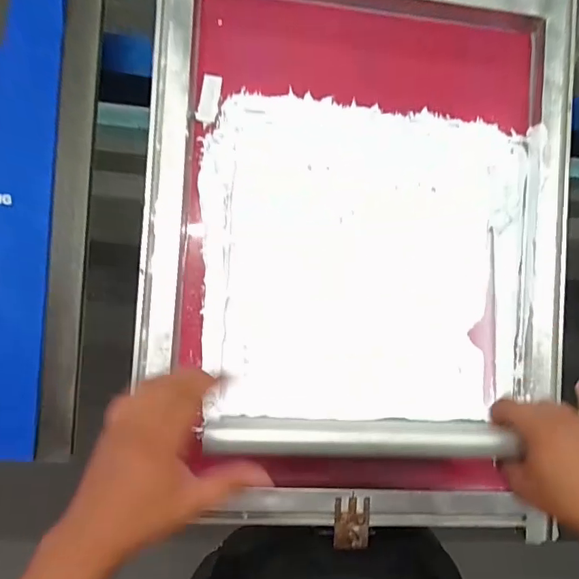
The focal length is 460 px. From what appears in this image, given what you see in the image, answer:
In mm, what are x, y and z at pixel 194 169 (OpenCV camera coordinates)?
(-102, -129, 561)

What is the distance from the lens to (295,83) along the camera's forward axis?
56.9 centimetres

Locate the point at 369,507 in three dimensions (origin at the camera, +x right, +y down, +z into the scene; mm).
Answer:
(89, 242, 470)

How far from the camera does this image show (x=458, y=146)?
55.5cm

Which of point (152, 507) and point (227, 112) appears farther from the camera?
point (227, 112)

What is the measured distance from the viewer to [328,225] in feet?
1.807

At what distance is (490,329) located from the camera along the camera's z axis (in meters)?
0.528

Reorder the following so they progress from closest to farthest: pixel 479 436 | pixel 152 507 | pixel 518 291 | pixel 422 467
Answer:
pixel 152 507
pixel 479 436
pixel 422 467
pixel 518 291

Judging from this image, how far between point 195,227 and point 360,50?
0.903 feet

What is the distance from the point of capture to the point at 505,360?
20.55 inches

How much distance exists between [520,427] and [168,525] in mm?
302

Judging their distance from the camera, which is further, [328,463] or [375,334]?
[375,334]

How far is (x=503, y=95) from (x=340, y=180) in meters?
0.230

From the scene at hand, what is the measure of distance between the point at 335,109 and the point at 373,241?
15.9 cm

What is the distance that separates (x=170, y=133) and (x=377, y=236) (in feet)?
0.817

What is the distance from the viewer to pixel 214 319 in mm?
531

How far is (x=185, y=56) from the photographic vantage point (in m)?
0.551

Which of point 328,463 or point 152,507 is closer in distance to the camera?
point 152,507

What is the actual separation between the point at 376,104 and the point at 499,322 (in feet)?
0.977

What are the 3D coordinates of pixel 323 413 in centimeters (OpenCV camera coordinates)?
(4.1, 14.7, 52.0)

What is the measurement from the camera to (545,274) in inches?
20.11

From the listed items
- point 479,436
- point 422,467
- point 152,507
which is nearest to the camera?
point 152,507

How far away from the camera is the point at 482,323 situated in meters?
0.529
